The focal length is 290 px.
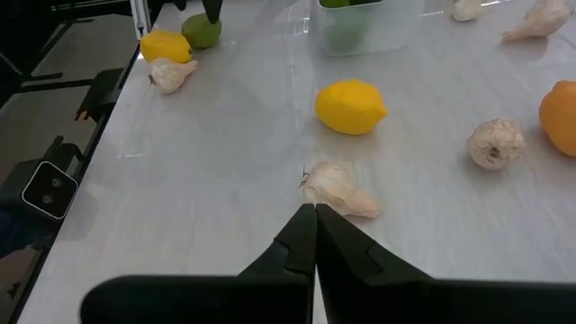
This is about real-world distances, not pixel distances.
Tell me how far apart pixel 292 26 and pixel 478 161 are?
32.2 cm

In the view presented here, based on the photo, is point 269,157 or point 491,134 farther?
point 269,157

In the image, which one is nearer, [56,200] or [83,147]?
[56,200]

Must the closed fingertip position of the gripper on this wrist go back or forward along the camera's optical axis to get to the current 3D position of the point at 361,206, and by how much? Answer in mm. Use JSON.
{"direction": "forward", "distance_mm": 121}

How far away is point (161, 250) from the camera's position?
9.44 inches

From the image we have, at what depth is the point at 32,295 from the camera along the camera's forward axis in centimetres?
22.6

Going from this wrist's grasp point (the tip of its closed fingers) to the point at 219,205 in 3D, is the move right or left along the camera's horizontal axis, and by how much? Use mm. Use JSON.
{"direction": "left", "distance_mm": 74}

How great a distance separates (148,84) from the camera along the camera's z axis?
1.252 feet

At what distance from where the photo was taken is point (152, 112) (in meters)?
0.347

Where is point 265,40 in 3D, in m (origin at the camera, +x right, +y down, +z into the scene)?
(-0.036, -0.179, 0.423)

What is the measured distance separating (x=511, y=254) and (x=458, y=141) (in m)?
0.110

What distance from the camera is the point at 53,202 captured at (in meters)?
0.258

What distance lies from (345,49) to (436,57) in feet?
0.371

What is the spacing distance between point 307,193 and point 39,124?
208.6cm

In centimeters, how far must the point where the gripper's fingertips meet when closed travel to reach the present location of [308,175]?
12.4

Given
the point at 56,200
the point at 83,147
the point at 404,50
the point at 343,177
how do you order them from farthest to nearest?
1. the point at 404,50
2. the point at 83,147
3. the point at 56,200
4. the point at 343,177

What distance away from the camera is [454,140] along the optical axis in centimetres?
28.2

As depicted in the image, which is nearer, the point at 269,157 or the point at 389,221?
the point at 389,221

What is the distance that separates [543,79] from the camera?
0.322 m

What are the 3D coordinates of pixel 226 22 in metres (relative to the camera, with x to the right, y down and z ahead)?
(-0.102, -0.226, 0.466)

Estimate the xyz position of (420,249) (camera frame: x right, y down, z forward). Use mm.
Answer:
(99, 65, 221)

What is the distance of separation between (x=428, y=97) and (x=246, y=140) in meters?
0.204

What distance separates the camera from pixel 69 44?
2254mm

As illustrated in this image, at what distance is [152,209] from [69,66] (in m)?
2.406

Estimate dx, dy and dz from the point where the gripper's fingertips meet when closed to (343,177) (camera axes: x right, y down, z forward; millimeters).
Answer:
(30, -8, 116)

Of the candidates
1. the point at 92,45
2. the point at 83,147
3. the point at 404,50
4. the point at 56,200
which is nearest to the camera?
the point at 56,200

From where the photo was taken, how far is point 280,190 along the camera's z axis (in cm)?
26.5
